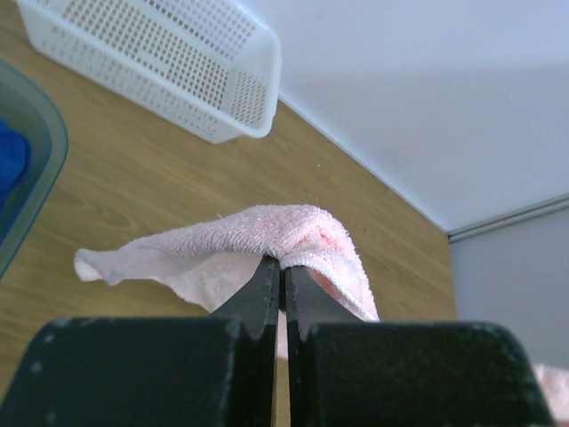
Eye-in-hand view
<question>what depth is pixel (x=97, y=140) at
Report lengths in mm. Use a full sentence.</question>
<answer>Pixel (x=97, y=140) appears at a camera distance of 454 millimetres.</answer>
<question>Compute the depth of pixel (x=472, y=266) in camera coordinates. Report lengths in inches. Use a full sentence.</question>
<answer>Measured from the camera, pixel (x=472, y=266) is 39.6 inches away.</answer>
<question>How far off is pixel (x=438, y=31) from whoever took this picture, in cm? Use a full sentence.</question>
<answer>Pixel (x=438, y=31) sits 60.1 centimetres from the camera.</answer>
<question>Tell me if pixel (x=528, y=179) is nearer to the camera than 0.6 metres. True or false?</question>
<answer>false</answer>
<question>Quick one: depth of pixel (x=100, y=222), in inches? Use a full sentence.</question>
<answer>The distance between the lens and pixel (x=100, y=222) is 16.5 inches.</answer>
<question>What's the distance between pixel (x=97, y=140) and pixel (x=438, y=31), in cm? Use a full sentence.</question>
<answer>The actual distance between pixel (x=97, y=140) and pixel (x=438, y=31) is close to 58.1 centimetres.</answer>
